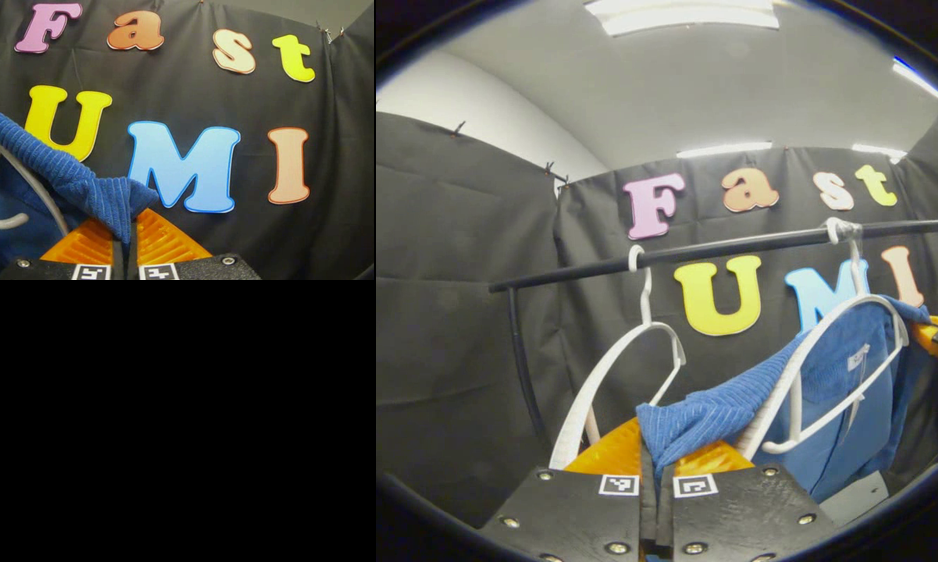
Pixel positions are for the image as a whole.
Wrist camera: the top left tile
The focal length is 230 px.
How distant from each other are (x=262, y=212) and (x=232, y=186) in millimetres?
148

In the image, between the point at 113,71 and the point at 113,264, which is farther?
the point at 113,71

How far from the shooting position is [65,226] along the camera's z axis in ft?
0.402

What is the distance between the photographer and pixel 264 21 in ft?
2.856

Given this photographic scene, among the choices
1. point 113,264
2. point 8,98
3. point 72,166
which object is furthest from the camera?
point 8,98

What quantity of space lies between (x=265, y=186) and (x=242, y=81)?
1.313ft

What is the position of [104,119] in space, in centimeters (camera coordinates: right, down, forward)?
(-24.9, -6.8, 66.0)

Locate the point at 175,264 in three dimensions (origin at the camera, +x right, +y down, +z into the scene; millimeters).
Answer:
(0, 57, 79)

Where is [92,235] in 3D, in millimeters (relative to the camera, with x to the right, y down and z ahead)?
(-45, 60, 104)

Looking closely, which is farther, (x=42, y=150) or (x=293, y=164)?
(x=293, y=164)

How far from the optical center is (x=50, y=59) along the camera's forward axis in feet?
2.227

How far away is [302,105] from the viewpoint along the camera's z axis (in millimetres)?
774

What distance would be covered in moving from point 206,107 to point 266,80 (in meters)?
0.270

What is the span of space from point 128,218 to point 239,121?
2.101 ft

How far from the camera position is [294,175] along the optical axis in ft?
2.304

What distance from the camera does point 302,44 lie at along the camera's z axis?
0.869 meters

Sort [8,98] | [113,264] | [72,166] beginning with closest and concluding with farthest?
[113,264] → [72,166] → [8,98]

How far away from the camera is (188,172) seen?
648 mm

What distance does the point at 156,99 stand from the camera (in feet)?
2.283

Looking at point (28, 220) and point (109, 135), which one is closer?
point (28, 220)

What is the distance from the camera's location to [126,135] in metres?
0.657

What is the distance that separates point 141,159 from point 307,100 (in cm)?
65.1

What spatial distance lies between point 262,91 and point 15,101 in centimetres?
87.8
